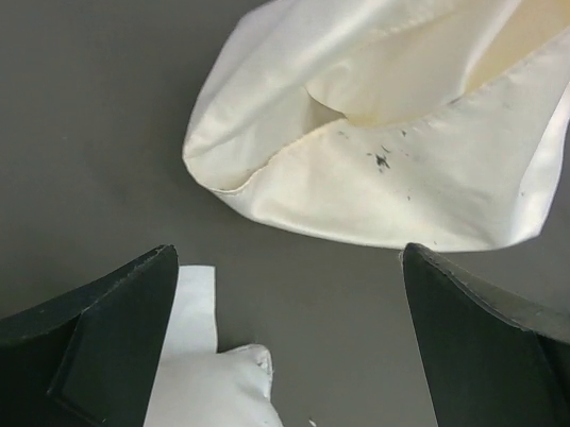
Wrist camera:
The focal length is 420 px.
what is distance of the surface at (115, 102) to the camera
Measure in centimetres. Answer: Close to 35.1 cm.
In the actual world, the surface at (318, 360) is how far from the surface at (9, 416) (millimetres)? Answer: 329 mm or so.
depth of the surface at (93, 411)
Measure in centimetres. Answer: The surface at (93, 411) sits about 8.9 cm away.
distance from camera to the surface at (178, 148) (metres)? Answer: About 0.363 m from the camera.
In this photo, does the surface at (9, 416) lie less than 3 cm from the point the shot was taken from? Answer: no
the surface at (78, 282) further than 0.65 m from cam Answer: no
